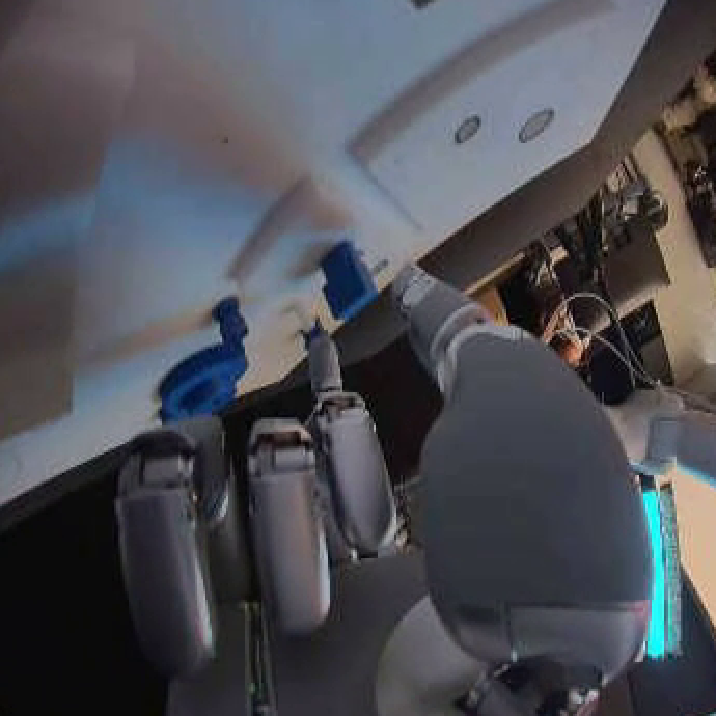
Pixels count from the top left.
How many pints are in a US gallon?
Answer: 8 pints
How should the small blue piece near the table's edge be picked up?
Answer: Pinch it gently between thumb and finger
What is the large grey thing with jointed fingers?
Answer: A robot hand
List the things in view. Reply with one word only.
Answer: Hand
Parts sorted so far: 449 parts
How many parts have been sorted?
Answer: 449 parts
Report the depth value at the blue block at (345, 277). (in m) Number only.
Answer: 0.131
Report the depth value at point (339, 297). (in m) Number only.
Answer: 0.133
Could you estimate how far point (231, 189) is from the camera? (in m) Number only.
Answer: 0.079
